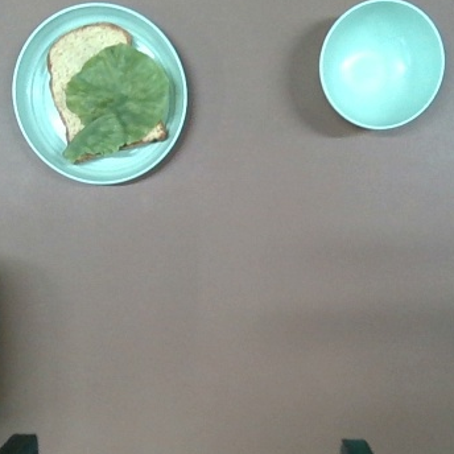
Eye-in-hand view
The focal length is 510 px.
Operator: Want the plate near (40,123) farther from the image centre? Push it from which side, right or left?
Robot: Right
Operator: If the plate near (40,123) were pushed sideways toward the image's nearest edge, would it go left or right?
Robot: Left
